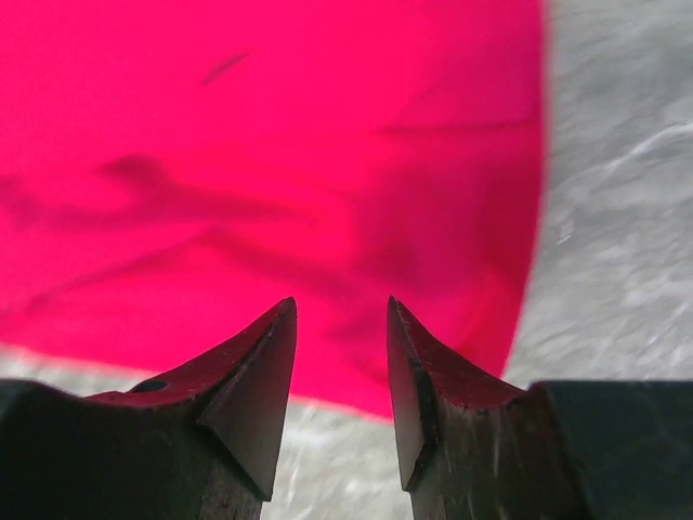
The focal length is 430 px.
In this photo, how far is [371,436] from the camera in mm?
231

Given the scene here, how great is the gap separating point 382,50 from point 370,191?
0.05 m

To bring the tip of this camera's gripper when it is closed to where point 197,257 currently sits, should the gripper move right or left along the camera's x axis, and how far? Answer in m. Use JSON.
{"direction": "left", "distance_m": 0.063}

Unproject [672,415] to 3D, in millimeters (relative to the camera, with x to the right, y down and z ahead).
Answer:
(24, 12, 32)

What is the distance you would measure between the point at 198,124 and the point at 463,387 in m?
0.14

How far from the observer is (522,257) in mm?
192

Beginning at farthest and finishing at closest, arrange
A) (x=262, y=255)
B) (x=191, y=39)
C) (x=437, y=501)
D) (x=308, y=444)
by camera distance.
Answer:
(x=308, y=444) > (x=262, y=255) > (x=191, y=39) > (x=437, y=501)

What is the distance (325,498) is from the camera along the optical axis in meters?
0.25

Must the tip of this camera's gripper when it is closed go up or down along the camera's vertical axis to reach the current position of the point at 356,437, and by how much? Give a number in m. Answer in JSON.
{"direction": "down", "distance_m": 0.079}

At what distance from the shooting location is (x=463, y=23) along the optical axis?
155mm

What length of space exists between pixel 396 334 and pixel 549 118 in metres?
0.12

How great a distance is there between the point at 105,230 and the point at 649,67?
23.0 cm

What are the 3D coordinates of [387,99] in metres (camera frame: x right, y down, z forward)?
(0.012, -0.061, 0.164)

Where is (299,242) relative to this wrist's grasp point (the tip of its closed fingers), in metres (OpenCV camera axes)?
(-0.019, -0.025, 0.035)

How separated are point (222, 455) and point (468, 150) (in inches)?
5.69

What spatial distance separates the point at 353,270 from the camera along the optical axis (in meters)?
0.19

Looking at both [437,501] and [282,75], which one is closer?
[437,501]

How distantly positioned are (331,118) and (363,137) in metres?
0.01

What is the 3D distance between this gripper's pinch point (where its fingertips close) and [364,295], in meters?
0.05

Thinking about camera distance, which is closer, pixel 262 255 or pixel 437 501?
pixel 437 501

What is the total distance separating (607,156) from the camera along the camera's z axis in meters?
0.17

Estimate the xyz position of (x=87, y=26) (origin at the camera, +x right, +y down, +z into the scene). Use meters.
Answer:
(-0.096, -0.083, 0.151)

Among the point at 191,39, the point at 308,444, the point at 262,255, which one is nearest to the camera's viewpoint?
the point at 191,39

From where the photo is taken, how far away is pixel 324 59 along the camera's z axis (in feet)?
0.52

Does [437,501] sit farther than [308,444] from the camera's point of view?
No

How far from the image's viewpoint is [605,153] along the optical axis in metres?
0.17

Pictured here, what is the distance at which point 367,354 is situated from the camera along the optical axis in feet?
0.68
